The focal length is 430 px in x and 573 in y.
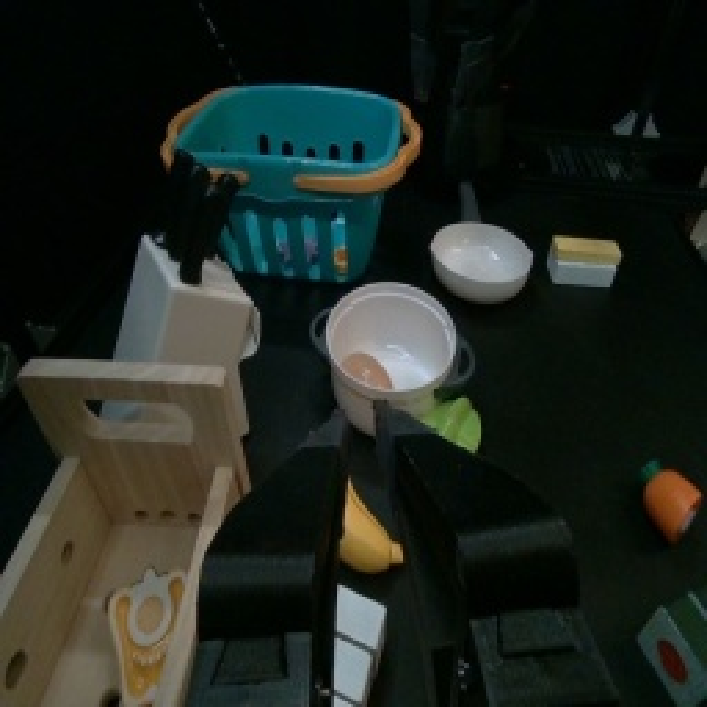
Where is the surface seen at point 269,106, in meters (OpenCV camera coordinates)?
(-0.109, -0.240, 0.548)

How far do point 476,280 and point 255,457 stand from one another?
0.270 metres

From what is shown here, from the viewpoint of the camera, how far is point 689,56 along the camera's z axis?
690 mm

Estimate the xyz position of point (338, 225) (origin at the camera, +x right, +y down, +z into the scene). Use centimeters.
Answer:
(-1.8, -10.6, 46.2)

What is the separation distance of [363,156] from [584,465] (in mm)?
367

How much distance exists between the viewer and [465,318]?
477 mm

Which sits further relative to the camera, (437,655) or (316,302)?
(316,302)

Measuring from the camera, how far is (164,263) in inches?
11.72

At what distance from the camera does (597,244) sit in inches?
20.44

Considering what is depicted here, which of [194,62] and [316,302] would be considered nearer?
[316,302]

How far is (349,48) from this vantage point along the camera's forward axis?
713 millimetres

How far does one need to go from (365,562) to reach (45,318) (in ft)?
1.309

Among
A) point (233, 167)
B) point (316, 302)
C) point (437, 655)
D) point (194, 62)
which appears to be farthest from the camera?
point (194, 62)

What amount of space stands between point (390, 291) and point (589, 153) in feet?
1.703

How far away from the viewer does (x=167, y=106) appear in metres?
0.614

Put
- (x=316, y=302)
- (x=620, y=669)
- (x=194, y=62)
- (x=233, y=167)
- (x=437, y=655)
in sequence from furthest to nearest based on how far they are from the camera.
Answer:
(x=194, y=62)
(x=316, y=302)
(x=233, y=167)
(x=620, y=669)
(x=437, y=655)

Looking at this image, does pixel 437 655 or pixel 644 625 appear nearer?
pixel 437 655

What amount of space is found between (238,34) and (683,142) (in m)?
0.768

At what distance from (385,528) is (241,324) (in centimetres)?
15.9

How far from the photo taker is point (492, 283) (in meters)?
0.467

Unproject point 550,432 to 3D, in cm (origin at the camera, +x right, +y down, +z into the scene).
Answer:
(17.5, 5.0, 38.5)

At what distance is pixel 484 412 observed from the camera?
0.399 m

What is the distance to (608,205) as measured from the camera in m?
0.632
